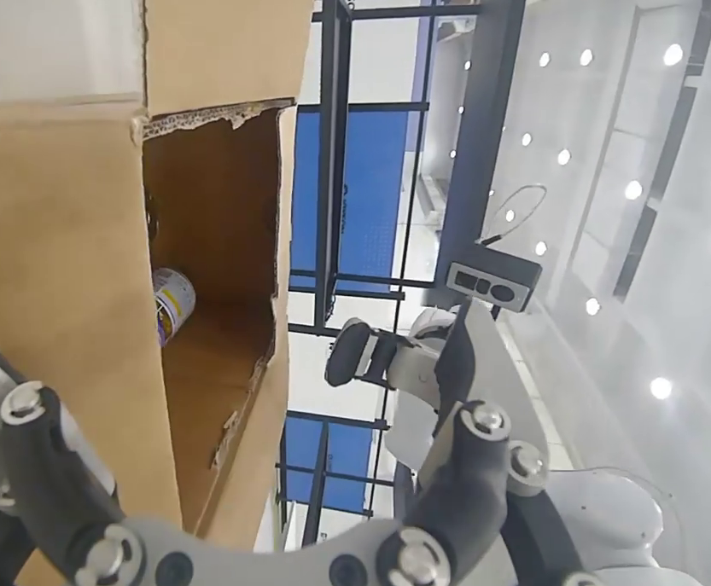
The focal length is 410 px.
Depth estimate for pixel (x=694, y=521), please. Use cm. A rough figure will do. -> 422 cm.
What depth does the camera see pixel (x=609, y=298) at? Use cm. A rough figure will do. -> 516 cm.
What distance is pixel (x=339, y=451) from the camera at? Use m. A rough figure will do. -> 3.33 m.
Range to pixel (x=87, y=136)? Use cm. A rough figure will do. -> 9 cm.
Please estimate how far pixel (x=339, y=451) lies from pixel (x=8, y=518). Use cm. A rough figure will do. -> 348 cm.
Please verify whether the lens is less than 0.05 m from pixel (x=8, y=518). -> No.
